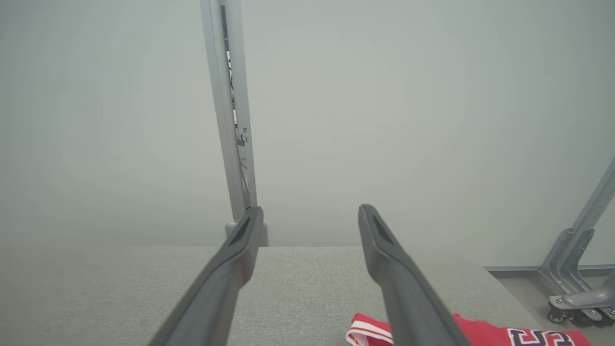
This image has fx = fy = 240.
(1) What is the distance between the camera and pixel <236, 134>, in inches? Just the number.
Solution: 21.4
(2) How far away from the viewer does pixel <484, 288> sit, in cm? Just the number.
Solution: 29.9
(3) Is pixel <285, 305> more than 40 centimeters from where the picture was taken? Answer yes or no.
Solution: no
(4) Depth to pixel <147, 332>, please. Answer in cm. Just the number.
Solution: 22.3
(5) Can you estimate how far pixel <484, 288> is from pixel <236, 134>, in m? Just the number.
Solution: 0.522
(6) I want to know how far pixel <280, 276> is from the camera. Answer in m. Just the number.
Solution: 0.299
